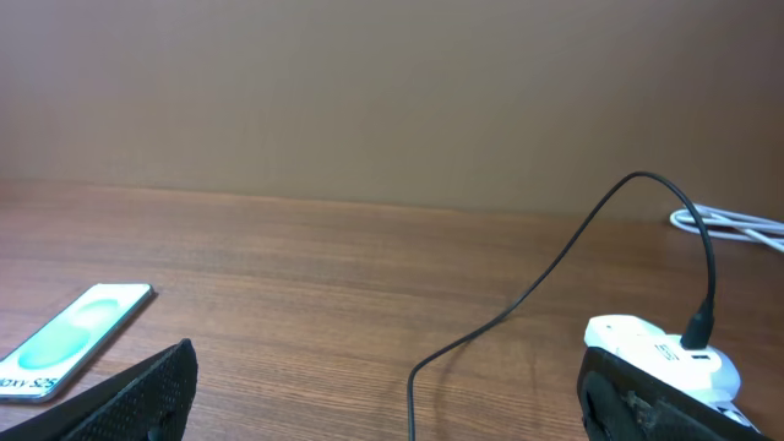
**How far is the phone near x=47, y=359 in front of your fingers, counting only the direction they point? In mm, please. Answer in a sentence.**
The along-axis distance from the fingertips to the phone near x=47, y=359 works out to 175 millimeters.

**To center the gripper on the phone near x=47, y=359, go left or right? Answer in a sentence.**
Horizontally, the phone near x=47, y=359 is offset from the gripper to the left.

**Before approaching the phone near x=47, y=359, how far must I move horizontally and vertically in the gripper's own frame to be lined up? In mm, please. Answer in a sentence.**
The alignment correction needed for the phone near x=47, y=359 in the gripper frame is 285 millimeters to the left and 171 millimeters down.

